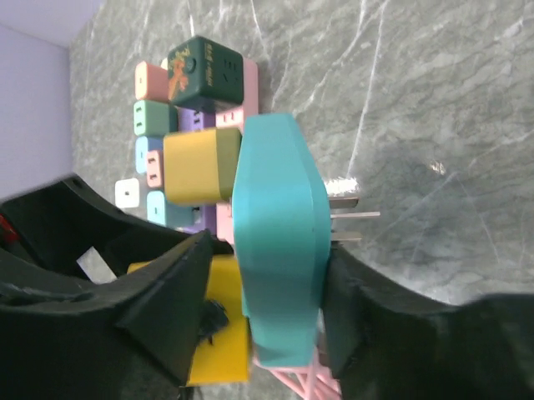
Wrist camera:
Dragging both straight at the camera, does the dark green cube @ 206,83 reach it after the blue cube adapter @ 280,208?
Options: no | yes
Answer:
yes
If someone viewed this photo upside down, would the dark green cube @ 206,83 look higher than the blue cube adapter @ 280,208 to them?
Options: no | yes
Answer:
no
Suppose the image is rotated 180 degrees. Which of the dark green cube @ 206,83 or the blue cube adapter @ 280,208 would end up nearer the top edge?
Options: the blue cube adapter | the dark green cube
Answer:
the blue cube adapter
